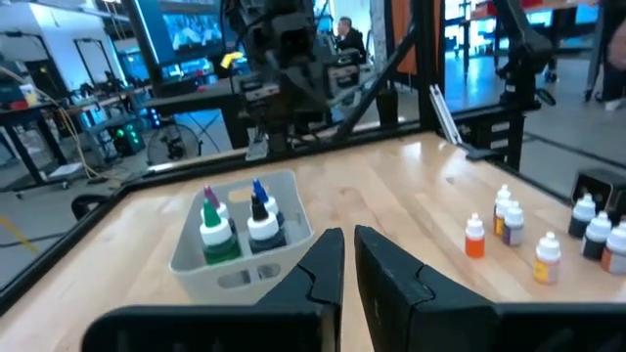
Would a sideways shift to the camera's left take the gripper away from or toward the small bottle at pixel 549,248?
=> Away from
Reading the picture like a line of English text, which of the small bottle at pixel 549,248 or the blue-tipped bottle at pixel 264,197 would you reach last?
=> The small bottle
